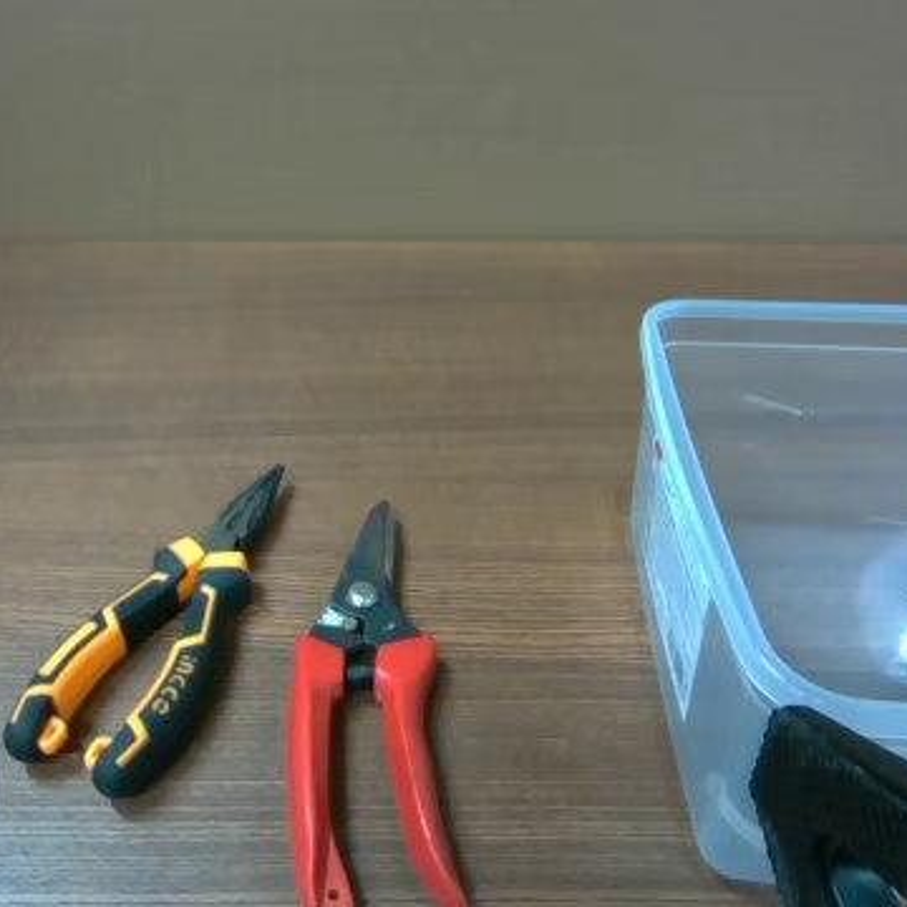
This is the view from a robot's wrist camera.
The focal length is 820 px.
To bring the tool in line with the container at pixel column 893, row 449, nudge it right.
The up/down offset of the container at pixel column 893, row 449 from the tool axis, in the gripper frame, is 2.7 inches down.
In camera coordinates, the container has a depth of 12.7 inches.
